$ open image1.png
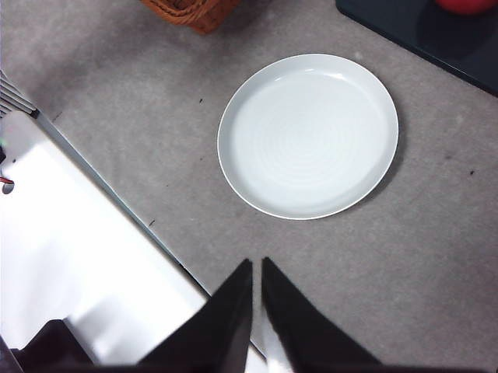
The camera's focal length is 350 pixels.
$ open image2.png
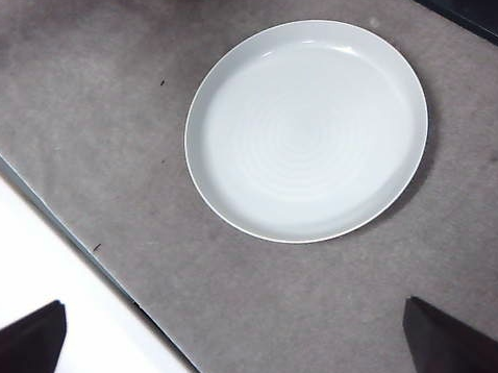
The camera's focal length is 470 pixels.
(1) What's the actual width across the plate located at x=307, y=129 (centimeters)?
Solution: 18.6 centimetres
